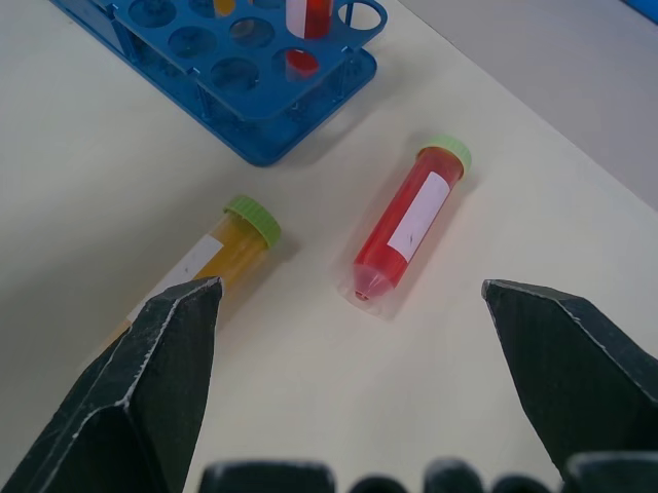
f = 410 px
Prompt: Pixel <419, 26> farther than the red tube at <405, 223> by (inches)?
Response: The camera's distance to pixel <419, 26> is greater than its distance to the red tube at <405, 223> by 3.5 inches.

Prompt: Pixel <384, 201> farther than pixel <313, 313> by (inches)?
Response: The camera's distance to pixel <384, 201> is greater than its distance to pixel <313, 313> by 1.4 inches.

Prompt: Pixel <507, 179> farther than pixel <277, 280> by (inches)?
Response: The camera's distance to pixel <507, 179> is greater than its distance to pixel <277, 280> by 1.9 inches.

Prompt: How far is the red tube at <405, 223> located from pixel <507, 179> (inches)?
Response: The actual distance between the red tube at <405, 223> and pixel <507, 179> is close to 3.7 inches.

Prompt: how far away is pixel <255, 236> from pixel <313, 313>
(in inches)
Response: The straight-line distance between pixel <313, 313> and pixel <255, 236> is 2.1 inches.

Prompt: distance from camera to pixel <255, 236> (inches)?
Response: The distance from the camera to pixel <255, 236> is 8.9 inches.

Prompt: how far is it pixel <419, 26> to pixel <384, 201>
(in inches)
Response: Between pixel <419, 26> and pixel <384, 201>, the distance is 6.7 inches.

